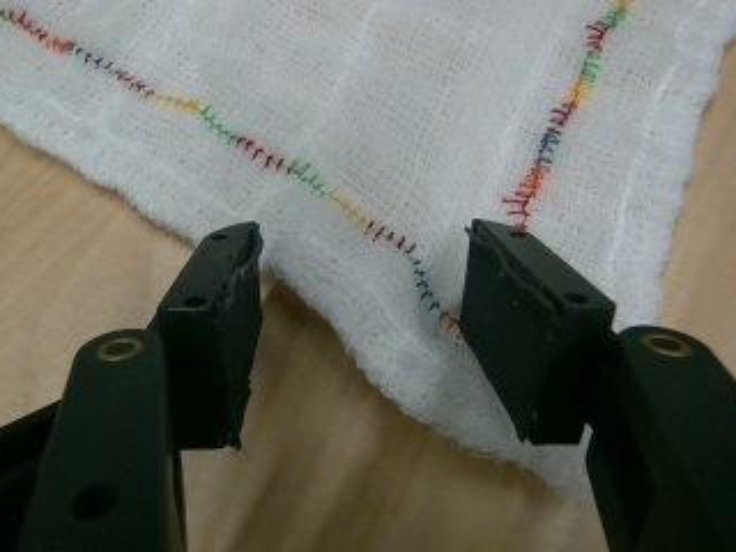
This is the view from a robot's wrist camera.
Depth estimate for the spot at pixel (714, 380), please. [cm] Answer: About 6.5 cm.
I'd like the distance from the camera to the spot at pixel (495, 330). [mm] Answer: About 89 mm.
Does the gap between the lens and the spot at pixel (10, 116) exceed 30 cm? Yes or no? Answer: No.
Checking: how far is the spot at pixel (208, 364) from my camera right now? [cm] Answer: About 7.1 cm.
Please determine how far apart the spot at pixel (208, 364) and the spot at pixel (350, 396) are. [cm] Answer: About 4.0 cm.
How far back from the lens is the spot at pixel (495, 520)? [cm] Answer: About 9.8 cm.
